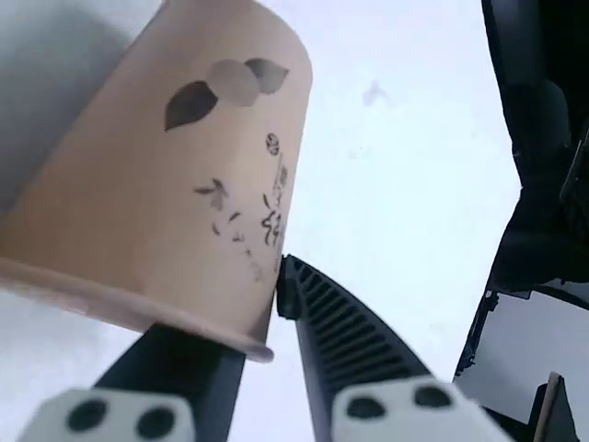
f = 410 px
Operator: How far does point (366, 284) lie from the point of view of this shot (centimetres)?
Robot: Depth: 26.9 centimetres.
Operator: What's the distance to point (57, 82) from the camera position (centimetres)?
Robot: It's about 12.9 centimetres away.
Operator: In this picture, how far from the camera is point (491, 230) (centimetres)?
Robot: Approximately 43.2 centimetres.
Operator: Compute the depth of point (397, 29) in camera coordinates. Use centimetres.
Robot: Roughly 26.1 centimetres from the viewpoint.
